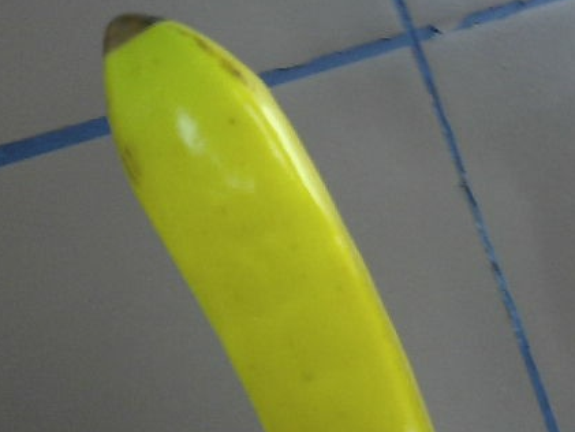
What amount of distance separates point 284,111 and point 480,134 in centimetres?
16.2

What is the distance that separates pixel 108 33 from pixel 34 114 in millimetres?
190

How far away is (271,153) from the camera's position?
0.455 feet

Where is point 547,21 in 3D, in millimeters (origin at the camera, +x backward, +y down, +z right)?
(-507, -162, 216)

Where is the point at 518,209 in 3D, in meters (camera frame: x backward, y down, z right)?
(-0.475, -0.004, 0.177)

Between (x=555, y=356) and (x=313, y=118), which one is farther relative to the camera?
(x=555, y=356)

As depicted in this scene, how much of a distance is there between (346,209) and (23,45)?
20.4 centimetres

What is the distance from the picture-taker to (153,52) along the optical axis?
146mm

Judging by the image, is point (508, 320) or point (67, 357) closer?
point (67, 357)

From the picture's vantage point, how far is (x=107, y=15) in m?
0.350

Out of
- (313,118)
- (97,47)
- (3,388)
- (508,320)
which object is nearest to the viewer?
(3,388)

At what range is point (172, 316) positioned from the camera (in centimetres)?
35.3

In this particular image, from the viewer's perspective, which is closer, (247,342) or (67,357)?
(247,342)

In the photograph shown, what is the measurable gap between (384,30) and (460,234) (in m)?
0.154

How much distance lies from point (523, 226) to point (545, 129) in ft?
0.278

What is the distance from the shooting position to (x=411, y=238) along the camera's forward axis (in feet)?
1.404

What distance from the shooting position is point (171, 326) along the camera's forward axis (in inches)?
13.89

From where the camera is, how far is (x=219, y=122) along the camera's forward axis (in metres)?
0.138

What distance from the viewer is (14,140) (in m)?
0.325

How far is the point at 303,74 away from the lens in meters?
0.400

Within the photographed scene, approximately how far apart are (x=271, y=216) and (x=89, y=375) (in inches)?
9.21

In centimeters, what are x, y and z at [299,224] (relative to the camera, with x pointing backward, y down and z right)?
(-13.6, 0.2, 0.3)

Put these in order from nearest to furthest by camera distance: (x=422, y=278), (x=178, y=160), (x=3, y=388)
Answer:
(x=178, y=160)
(x=3, y=388)
(x=422, y=278)
